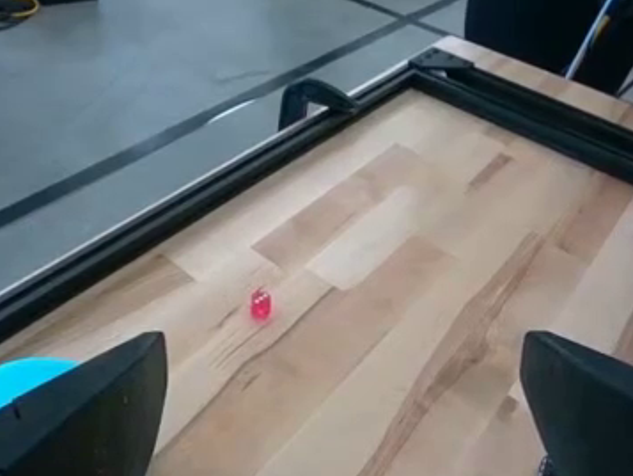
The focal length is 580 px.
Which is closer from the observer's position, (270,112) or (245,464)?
(245,464)

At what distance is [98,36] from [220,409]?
2.690m

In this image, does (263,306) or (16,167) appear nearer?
(263,306)

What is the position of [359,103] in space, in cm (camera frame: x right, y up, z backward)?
(4.5, 14.2, -61.7)

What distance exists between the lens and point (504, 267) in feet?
1.566

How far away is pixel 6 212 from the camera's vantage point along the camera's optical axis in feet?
5.564

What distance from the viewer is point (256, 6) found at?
3088mm

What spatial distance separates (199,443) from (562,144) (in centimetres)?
48.6

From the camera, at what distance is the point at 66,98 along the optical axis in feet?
7.243

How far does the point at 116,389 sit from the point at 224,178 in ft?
1.421

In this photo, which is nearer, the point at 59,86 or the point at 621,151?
the point at 621,151

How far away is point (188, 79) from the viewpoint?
7.989 feet

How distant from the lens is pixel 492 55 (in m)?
0.772

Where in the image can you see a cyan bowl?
(9, 398)

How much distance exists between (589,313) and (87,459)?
449 millimetres

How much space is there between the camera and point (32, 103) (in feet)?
7.082

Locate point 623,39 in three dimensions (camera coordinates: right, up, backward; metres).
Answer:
(0.489, 0.316, -0.936)

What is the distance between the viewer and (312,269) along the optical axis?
1.479 feet
